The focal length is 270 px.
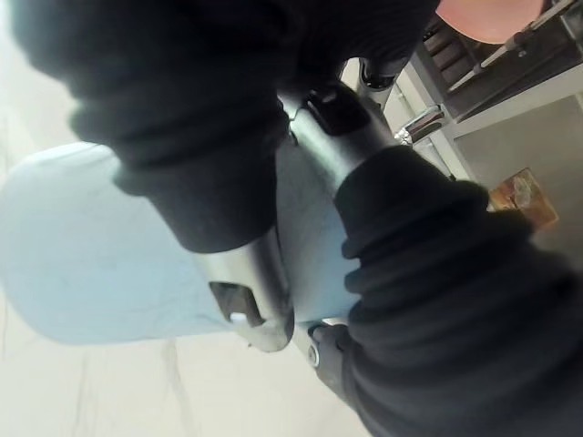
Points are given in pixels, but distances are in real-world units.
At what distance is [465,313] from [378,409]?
0.144 feet

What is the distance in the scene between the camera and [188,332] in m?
0.097

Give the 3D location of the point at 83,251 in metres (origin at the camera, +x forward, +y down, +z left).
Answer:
(0.089, 0.007, 0.065)

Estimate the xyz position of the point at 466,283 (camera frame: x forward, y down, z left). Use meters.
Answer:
(0.064, 0.012, -0.043)

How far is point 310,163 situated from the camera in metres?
0.101

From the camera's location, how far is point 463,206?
0.069 m

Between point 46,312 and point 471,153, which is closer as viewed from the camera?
point 46,312

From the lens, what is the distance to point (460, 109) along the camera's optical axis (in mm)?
412

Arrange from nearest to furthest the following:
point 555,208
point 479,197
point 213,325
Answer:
point 479,197
point 213,325
point 555,208

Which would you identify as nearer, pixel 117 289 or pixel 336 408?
pixel 117 289

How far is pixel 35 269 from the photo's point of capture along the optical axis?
0.290ft

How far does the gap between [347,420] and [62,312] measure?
0.673 meters

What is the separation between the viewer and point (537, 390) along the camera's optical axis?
0.057m

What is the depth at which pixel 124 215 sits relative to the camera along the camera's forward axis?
0.090m

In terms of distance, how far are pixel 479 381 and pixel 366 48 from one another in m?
0.093

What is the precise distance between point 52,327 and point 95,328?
0.050 feet

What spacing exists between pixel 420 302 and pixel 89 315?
3.96 inches

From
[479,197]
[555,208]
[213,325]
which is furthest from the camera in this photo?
[555,208]

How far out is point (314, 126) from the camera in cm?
8.4

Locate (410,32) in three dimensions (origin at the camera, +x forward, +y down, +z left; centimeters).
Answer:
(8.1, -5.9, -3.8)

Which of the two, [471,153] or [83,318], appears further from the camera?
[471,153]

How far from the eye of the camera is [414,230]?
2.75 inches

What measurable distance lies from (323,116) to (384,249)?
43 millimetres
